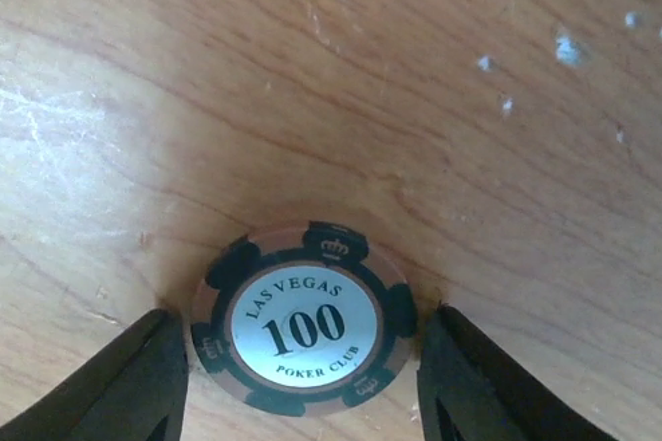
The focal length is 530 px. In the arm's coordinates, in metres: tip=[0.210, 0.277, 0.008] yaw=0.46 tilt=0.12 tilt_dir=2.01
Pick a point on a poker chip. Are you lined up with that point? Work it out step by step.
Poker chip: at (304, 314)
Going straight down, the gripper lands at: (301, 335)
Offset right in the picture ≈ 0.001 m
Offset up in the picture ≈ 0.009 m
Picture right, in the arm's axes = (cos(yaw), sin(yaw)) = (cos(0.46), sin(0.46)) = (0.896, 0.444)
Picture up, in the arm's axes = (-sin(yaw), cos(yaw)) = (-0.444, 0.896)
Move = offset right · picture right + offset up · picture up = 0.001 · (0.896, 0.444) + 0.009 · (-0.444, 0.896) = (-0.003, 0.009) m
Goal = tip + move = (0.210, 0.277) + (-0.003, 0.009) = (0.207, 0.286) m
Length of the move = √((-0.003)² + 0.009²) = 0.009 m
Lined up (within 0.02 m)? 0.009 < 0.02, so yes
